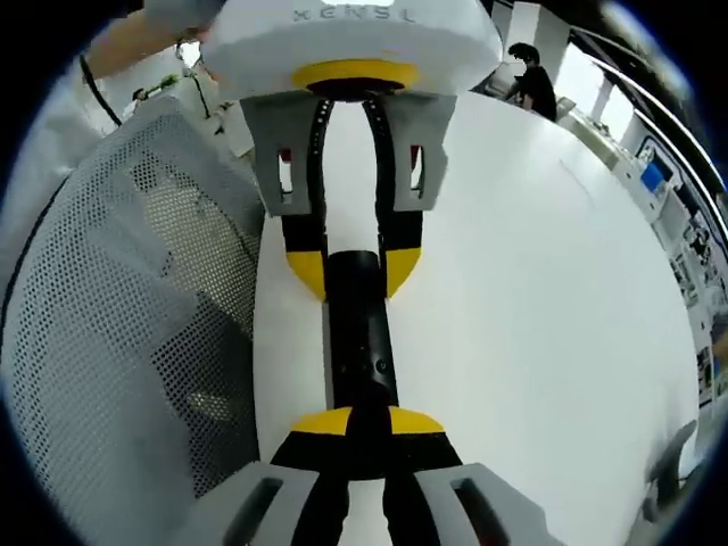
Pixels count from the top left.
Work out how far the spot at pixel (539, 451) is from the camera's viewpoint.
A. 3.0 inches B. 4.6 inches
B
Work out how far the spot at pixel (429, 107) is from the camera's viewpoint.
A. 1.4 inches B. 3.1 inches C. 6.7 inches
B
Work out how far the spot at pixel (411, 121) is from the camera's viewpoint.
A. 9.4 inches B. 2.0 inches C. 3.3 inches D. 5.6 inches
C
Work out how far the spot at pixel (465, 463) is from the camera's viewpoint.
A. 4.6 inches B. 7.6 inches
A
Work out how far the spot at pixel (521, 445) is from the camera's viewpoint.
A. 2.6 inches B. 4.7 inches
B
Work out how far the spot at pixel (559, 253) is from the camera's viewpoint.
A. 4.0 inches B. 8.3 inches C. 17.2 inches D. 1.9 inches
B
